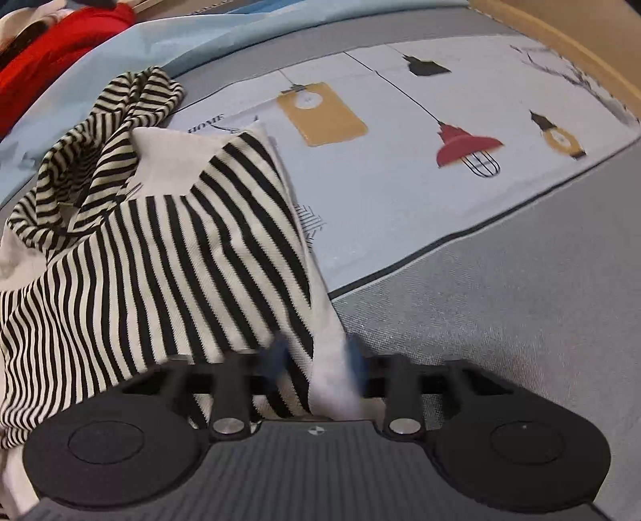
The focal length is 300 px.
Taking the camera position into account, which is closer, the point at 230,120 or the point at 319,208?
the point at 319,208

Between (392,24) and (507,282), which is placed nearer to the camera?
(507,282)

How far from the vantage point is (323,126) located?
260mm

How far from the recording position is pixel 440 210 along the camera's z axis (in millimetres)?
200

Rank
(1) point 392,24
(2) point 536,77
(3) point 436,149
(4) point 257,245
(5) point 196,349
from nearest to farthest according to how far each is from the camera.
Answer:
(5) point 196,349, (4) point 257,245, (3) point 436,149, (2) point 536,77, (1) point 392,24

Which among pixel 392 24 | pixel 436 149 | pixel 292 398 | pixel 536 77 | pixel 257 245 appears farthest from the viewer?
pixel 392 24

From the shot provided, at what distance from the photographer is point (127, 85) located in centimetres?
33.0

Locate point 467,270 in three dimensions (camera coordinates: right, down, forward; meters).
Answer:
(0.096, 0.000, 0.177)

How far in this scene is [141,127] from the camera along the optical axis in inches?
10.05

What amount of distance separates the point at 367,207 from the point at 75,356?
0.26m

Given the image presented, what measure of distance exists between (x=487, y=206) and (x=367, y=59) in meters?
0.27

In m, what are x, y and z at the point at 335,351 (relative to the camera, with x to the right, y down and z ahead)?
(0.008, 0.039, 0.143)

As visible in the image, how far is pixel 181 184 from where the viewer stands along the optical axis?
0.23 metres

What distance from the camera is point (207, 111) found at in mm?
314

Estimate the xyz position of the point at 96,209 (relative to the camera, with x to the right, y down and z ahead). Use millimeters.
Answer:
(-232, -64, 247)

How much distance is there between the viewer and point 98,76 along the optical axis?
353mm

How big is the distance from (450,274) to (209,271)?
0.514 ft

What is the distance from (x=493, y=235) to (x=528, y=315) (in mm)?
61

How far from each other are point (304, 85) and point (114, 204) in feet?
0.81

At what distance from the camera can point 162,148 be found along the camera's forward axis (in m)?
0.25

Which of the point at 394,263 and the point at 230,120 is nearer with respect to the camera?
the point at 394,263

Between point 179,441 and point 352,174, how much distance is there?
0.22m

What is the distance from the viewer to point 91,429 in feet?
0.15
